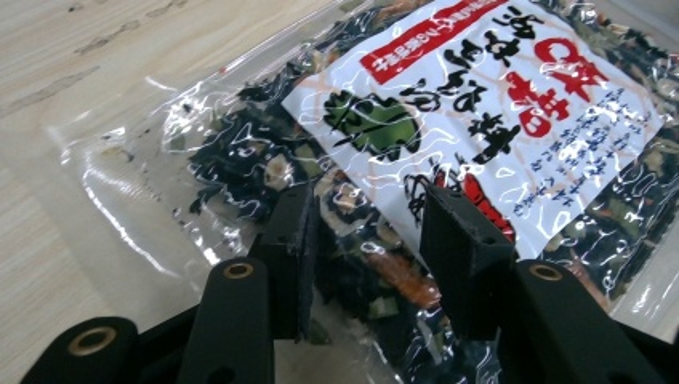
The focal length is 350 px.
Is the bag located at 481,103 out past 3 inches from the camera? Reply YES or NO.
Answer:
YES
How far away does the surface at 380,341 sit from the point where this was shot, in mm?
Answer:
Close to 108 millimetres.
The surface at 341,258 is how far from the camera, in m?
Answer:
The camera is 0.113 metres from the surface at 341,258.
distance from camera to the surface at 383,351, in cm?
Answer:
It's roughly 10.7 centimetres from the lens.
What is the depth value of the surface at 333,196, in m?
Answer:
Roughly 0.118 metres.
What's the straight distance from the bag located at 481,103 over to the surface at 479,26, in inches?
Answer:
I get 1.6 inches.
